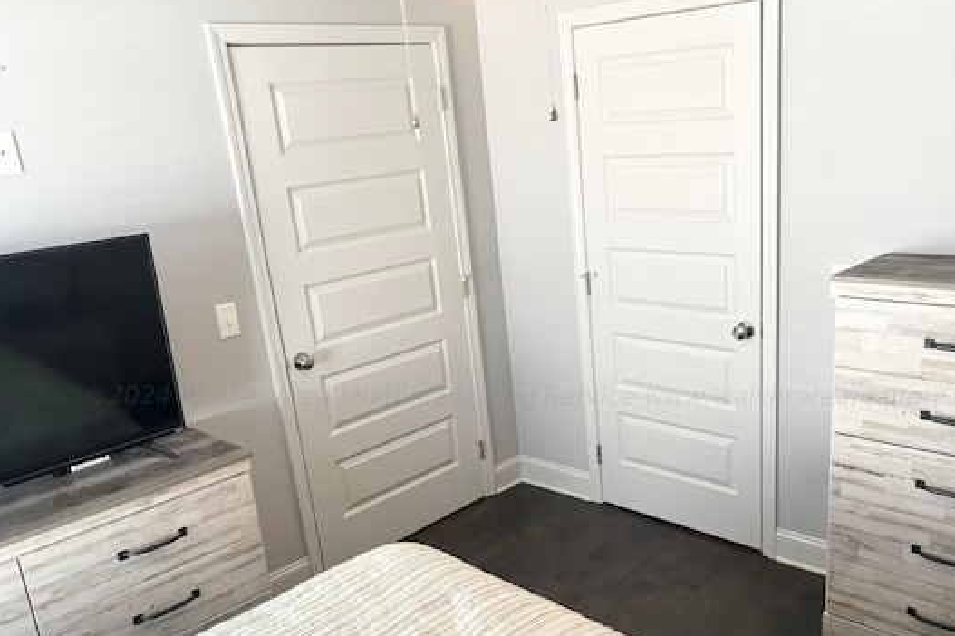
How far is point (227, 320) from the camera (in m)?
3.049
